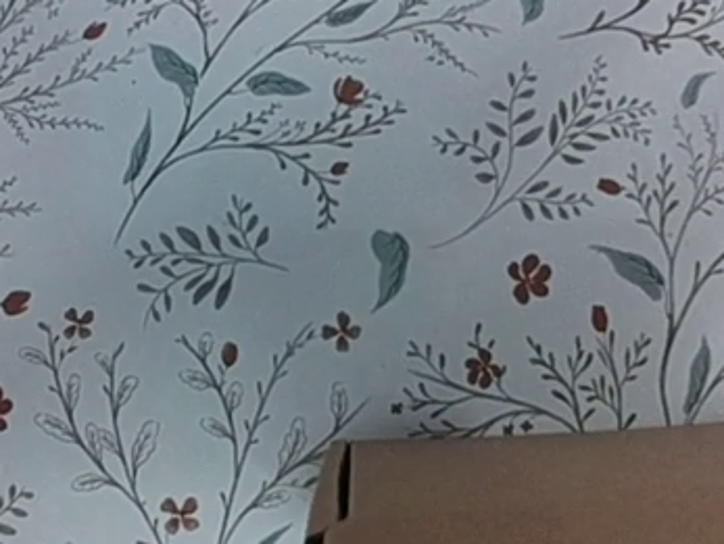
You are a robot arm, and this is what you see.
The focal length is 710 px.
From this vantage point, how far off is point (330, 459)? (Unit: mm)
211 millimeters.
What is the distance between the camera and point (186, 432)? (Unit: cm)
23.1 centimeters.
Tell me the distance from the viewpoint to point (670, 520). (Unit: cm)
12.7 centimeters.
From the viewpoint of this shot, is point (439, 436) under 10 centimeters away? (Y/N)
N.
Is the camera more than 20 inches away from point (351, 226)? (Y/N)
N.
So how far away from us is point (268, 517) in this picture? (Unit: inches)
8.9 inches.
